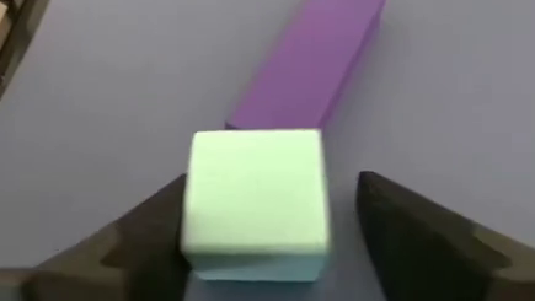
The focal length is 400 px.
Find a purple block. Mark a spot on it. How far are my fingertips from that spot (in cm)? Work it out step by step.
Where the fingertips would meet: at (275, 189), depth ≈ 10.9 cm
Purple block: at (289, 100), depth ≈ 11.7 cm
Forward = object depth - fingertip depth = 11.7 - 10.9 = 0.8 cm
Right of the fingertips ≈ 0.5 cm
Down from the fingertips ≈ -2.5 cm
Distance = √(forward² + right² + down²) = √(0.8² + 0.5² + (-2.5)²) = 2.7 cm
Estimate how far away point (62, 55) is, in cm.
15.0
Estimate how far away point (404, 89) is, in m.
0.134
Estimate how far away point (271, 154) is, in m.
0.093
